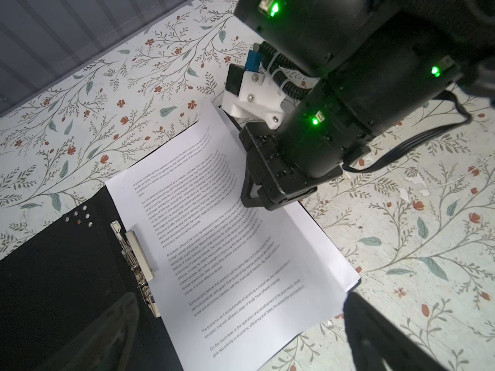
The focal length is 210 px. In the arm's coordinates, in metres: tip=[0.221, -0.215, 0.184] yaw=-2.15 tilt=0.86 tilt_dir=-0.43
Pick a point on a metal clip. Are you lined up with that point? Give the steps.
Metal clip: at (133, 254)
Spot straight below the gripper: (260, 287)
Error right in the picture ≈ -0.171 m
Error up in the picture ≈ 0.037 m
Picture right, in the arm's axes = (cos(yaw), sin(yaw)) = (cos(-2.15), sin(-2.15)) = (-0.547, -0.837)
Picture up, in the arm's axes = (-sin(yaw), cos(yaw)) = (0.837, -0.547)
Move = error right × picture right + error up × picture up = -0.171 × (-0.547, -0.837) + 0.037 × (0.837, -0.547) = (0.125, 0.123) m
Target = tip + move = (0.221, -0.215) + (0.125, 0.123) = (0.346, -0.092) m
Length of the move = √(0.125² + 0.123²) = 0.175 m
Lined up (within 0.02 m)? 0.175 ≥ 0.02, so no
